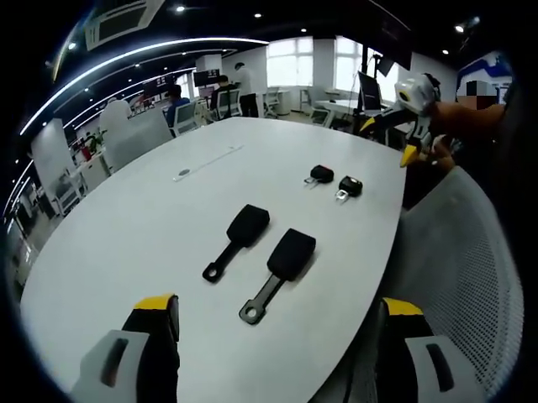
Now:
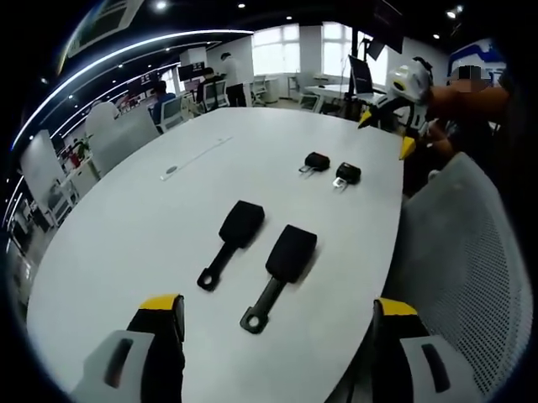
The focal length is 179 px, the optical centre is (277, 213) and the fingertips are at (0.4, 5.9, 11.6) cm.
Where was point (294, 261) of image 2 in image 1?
[294, 261]
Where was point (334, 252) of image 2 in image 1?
[332, 256]
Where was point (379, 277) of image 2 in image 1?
[373, 281]
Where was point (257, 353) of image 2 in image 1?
[253, 344]
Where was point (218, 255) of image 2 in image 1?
[223, 252]
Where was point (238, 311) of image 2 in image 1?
[237, 302]
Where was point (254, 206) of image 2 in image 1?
[260, 210]
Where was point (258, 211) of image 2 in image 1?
[264, 214]
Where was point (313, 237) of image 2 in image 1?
[312, 240]
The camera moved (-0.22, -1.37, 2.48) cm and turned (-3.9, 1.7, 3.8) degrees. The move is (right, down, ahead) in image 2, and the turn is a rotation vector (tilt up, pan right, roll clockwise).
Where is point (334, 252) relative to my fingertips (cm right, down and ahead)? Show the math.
Match in image 1: (332, 256)
Lens distortion: small
Without the rotation = (332, 256) rotated by (3.9, -1.7, -3.8) degrees = (328, 240)
Disparity in y = 240 − 252 = -12 px
Pixels from centre = 240 − 213 = 27 px
Depth = (focal length × move down − pixels from centre × move ahead) ÷ disparity = (179 × (-1.37) − 27 × 2.48) ÷ (-12) = (-245.23 − 66.96) ÷ (-12) = -312.19 ÷ (-12) = 26.0 cm
Right of the camera ≈ 8.8 cm
Down from the camera ≈ 5.9 cm
From the fingertips = (right, down, depth) − fingertips = (8.8, 5.9, 26.0) − (0.4, 5.9, 11.6) = (8.4, 0.0, 14.4) cm
If I closed now, would that point be between the fingertips? no
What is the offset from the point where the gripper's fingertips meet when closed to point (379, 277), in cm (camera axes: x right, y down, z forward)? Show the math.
Match in image 1: (373, 281)
Lens distortion: noticeable, but triangulation still works here
Without the rotation = (373, 281) rotated by (3.9, -1.7, -3.8) degrees = (368, 260)
Disparity in y = 260 − 277 = -17 px
Pixels from centre = 260 − 213 = 47 px
Depth = (focal length × move down − pixels from centre × move ahead) ÷ disparity = (179 × (-1.37) − 47 × 2.48) ÷ (-17) = (-245.23 − 116.56) ÷ (-17) = -361.79 ÷ (-17) = 21.3 cm
Right of the camera ≈ 14.6 cm
Down from the camera ≈ 9.1 cm
From the fingertips = (right, down, depth) − fingertips = (14.6, 9.1, 21.3) − (0.4, 5.9, 11.6) = (14.2, 3.2, 9.7) cm
If I closed now, would that point be between the fingertips? no
